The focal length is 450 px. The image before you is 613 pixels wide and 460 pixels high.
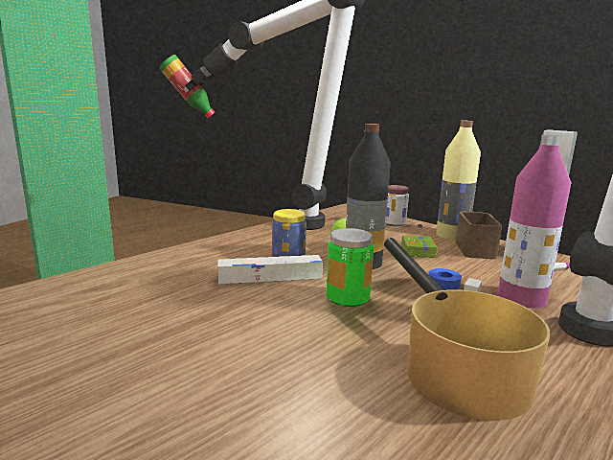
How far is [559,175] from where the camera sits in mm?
772

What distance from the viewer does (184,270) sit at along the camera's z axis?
3.163ft

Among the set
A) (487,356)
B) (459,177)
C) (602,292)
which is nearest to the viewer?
(487,356)

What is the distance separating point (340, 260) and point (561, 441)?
41.0 cm

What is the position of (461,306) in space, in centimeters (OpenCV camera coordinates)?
(23.3, 11.5, 67.9)

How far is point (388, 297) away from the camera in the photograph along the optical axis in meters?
0.864

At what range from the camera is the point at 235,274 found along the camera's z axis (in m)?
0.902

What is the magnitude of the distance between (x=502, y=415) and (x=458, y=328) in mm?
164

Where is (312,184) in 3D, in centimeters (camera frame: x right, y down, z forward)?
(1.7, -12.6, 124.7)

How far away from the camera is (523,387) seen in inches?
21.15

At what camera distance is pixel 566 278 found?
0.980 metres

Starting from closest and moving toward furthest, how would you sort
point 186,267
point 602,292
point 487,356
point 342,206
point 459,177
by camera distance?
point 487,356 < point 602,292 < point 186,267 < point 459,177 < point 342,206

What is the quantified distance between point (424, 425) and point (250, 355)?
0.262 metres

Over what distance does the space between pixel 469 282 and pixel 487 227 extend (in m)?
0.228

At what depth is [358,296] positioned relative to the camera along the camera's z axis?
81.3 centimetres

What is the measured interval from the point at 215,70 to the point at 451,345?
1.091 meters

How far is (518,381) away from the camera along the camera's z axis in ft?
1.740

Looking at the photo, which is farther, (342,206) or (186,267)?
(342,206)

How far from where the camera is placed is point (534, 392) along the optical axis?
56.3cm

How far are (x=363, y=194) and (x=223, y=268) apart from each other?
1.072 feet

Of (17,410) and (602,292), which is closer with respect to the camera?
(17,410)

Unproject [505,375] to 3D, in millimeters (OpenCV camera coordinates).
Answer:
(230, 168, 523)
